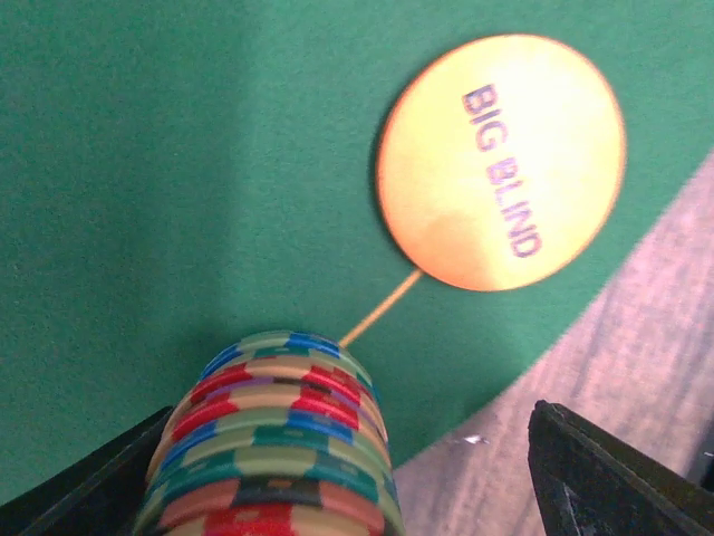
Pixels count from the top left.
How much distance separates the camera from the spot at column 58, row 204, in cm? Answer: about 8 cm
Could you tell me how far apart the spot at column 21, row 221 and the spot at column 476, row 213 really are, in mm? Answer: about 88 mm
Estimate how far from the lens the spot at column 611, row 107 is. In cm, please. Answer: about 8 cm
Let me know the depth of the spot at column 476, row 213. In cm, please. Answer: about 9 cm
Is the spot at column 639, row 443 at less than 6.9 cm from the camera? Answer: no
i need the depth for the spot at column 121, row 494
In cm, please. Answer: about 7 cm
